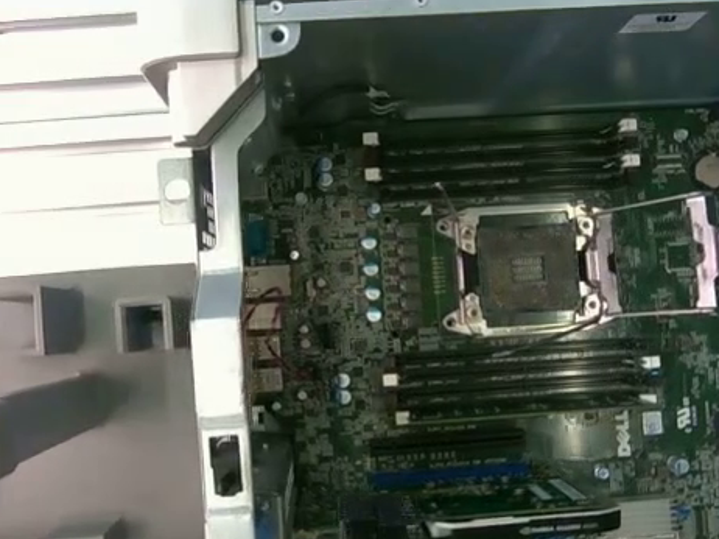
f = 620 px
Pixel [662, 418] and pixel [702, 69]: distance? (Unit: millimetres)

195 millimeters

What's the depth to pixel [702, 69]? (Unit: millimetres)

322 millimeters

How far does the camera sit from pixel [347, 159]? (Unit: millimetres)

363 millimeters

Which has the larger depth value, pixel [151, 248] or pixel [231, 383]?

pixel [151, 248]

